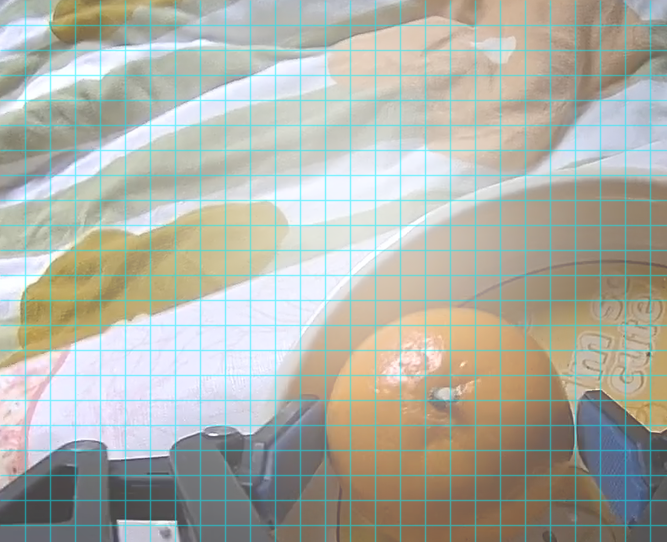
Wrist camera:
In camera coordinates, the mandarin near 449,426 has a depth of 0.131 m.
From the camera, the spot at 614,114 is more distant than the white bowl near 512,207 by 0.286 m.
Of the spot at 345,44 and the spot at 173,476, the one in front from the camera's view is the spot at 173,476.
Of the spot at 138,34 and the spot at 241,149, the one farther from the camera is the spot at 138,34.
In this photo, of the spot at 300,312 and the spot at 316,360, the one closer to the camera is the spot at 316,360.
